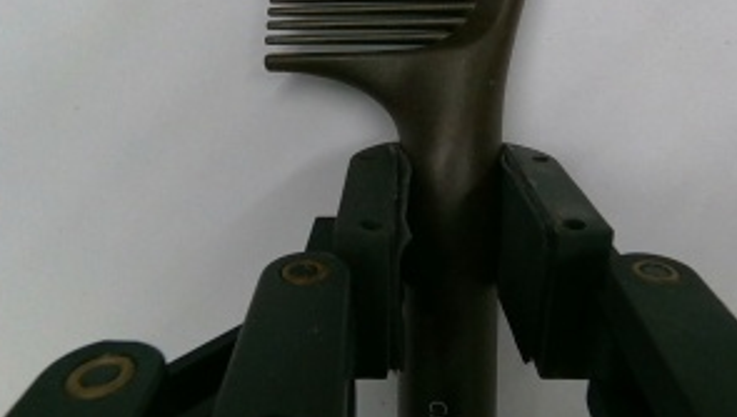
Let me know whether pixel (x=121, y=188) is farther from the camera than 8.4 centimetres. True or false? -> True
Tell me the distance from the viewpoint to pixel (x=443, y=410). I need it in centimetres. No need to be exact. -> 9 centimetres
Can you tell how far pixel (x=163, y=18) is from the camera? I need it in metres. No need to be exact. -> 0.11 metres
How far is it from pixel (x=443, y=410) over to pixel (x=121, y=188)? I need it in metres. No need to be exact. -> 0.08 metres
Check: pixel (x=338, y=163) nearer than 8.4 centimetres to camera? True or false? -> False
